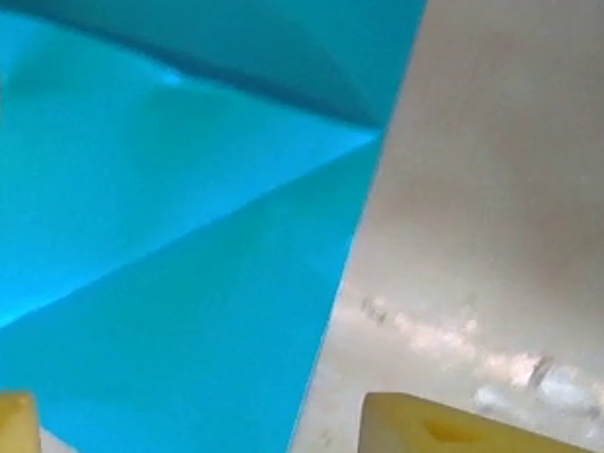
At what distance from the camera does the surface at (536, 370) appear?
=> Roughly 131 mm
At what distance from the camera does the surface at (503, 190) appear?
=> Roughly 125 mm
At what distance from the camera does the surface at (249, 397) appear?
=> Roughly 155 mm
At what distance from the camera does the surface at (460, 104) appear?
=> Roughly 124 mm
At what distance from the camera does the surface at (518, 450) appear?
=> Roughly 80 mm
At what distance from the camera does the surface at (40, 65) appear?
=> Roughly 150 mm
